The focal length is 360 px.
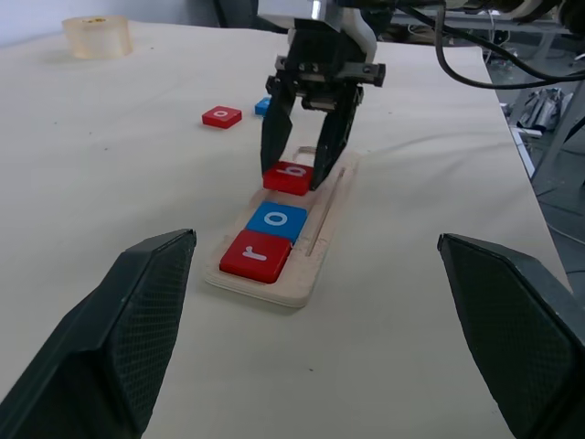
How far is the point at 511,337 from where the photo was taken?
70 millimetres

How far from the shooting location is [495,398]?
7.4 cm

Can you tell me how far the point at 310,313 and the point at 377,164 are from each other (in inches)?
5.99

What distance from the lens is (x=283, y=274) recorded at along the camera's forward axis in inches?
7.21

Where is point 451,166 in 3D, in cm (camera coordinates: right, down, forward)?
(13.1, -4.5, 29.3)

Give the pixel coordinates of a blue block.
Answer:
(263, 105)

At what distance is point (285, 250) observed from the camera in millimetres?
191

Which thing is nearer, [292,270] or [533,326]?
[533,326]

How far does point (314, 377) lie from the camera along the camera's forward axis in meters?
0.145

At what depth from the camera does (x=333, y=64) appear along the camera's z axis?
221mm

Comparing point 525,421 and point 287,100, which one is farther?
point 287,100

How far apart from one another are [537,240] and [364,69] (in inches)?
6.06

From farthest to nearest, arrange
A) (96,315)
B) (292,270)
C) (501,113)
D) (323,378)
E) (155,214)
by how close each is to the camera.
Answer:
(501,113)
(155,214)
(292,270)
(323,378)
(96,315)

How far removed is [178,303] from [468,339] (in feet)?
0.235

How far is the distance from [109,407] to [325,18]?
203mm

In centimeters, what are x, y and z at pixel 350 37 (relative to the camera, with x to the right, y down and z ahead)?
(3.8, -11.7, 22.6)

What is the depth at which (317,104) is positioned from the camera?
0.824 feet

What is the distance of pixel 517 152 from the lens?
1.050 feet
